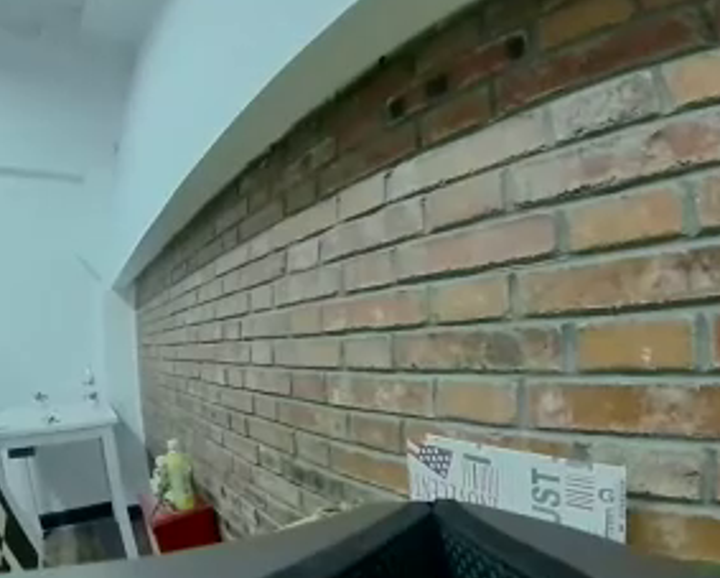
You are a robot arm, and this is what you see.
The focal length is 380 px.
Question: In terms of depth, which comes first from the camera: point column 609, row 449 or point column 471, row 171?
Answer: point column 609, row 449

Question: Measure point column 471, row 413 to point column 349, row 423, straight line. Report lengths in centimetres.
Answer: 23.6

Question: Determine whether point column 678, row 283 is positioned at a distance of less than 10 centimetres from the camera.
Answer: nope

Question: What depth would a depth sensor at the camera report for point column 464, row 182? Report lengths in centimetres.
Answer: 43.7

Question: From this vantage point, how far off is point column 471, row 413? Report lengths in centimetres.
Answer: 41.1

